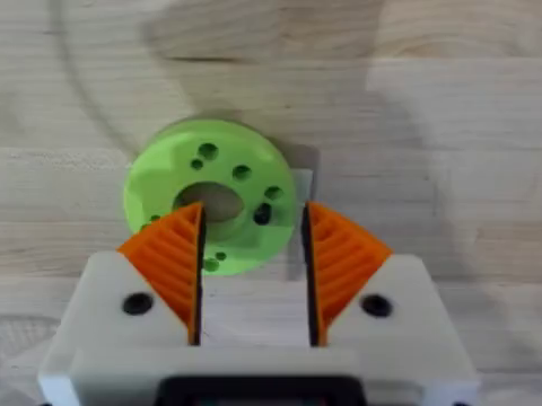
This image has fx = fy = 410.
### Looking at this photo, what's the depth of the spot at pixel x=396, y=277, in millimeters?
135 mm.

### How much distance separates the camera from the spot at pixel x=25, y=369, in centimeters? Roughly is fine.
31 cm.

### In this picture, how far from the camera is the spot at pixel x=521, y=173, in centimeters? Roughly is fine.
22 cm.

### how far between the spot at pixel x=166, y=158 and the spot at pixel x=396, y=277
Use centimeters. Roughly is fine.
12 cm.

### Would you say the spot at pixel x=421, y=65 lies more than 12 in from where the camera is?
Nope.

